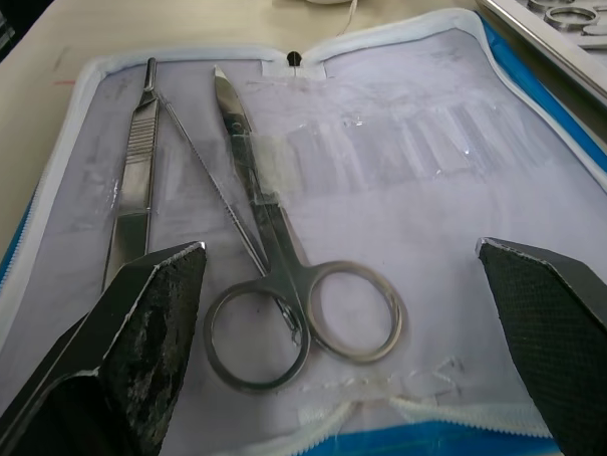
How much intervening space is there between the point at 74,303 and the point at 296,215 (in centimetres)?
6.1

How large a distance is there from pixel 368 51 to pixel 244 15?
9.5 centimetres

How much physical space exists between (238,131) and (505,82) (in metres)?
0.103

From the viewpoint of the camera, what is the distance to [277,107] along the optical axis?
0.148 meters

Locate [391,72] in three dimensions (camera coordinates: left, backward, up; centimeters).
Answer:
(-3.6, -15.8, 6.3)

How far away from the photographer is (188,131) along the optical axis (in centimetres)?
13.8

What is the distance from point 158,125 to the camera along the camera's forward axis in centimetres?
14.1

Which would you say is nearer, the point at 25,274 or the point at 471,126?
the point at 25,274

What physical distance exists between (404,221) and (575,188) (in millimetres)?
51

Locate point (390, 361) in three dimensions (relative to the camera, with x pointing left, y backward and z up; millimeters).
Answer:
(-20, -89, -30)

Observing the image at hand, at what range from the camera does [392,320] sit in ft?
0.312

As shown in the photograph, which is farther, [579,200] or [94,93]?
[94,93]

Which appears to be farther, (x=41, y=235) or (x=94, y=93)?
(x=94, y=93)

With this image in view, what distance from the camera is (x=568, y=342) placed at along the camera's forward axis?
66 mm

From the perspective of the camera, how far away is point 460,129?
13.3 cm

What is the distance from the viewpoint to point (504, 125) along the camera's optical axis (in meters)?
0.133

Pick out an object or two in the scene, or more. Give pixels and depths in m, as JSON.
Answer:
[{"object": "lining rest silver scissors", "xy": [274, 292], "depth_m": 0.100}, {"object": "thin probe", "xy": [213, 183], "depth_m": 0.122}]

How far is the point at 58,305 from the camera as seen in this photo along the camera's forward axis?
95 mm
